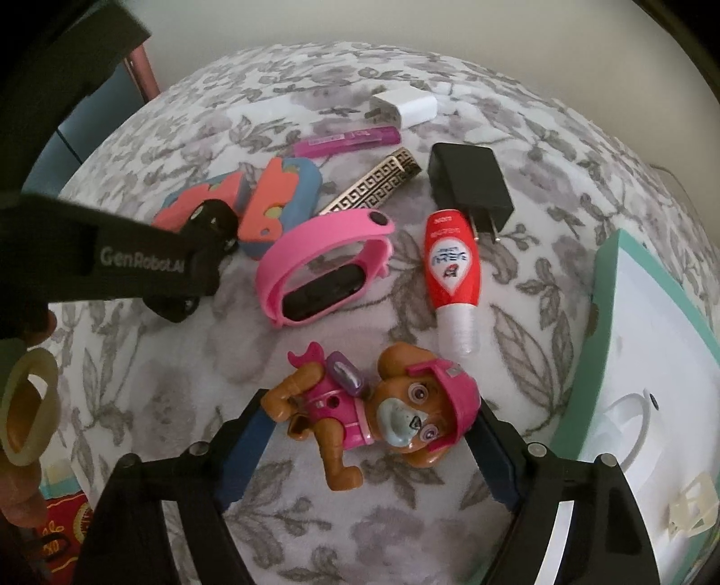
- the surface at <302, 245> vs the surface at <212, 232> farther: The surface at <212, 232>
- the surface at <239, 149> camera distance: 19.7 centimeters
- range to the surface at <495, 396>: 11.9 centimeters
